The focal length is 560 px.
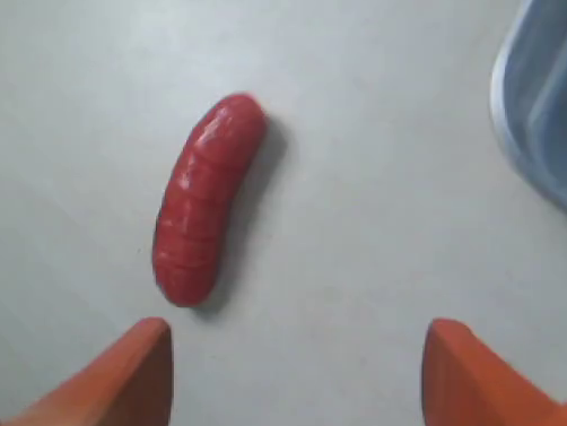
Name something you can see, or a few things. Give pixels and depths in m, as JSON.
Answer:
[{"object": "sausage", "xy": [207, 199], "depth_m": 0.230}]

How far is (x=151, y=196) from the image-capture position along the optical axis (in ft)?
0.86

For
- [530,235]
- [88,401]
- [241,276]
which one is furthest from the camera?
[241,276]

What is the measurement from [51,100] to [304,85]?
132 millimetres

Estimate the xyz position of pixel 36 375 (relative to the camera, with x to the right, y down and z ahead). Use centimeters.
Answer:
(-11.6, 7.7, 26.7)

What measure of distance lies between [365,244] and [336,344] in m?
0.04

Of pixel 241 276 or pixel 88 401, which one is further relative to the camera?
pixel 241 276

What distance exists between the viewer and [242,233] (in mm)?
247

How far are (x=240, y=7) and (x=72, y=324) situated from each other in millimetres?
168

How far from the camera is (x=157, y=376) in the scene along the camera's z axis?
107mm

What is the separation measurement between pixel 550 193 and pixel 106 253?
0.19 meters

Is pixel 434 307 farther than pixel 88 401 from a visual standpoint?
Yes

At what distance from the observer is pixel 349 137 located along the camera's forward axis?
9.35 inches

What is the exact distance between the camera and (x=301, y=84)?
24.9 centimetres

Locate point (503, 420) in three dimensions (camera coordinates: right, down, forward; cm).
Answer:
(3.2, 3.0, 7.9)

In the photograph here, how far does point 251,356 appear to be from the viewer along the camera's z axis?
237 millimetres

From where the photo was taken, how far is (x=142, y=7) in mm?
279

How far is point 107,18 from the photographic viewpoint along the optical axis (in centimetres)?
28.4
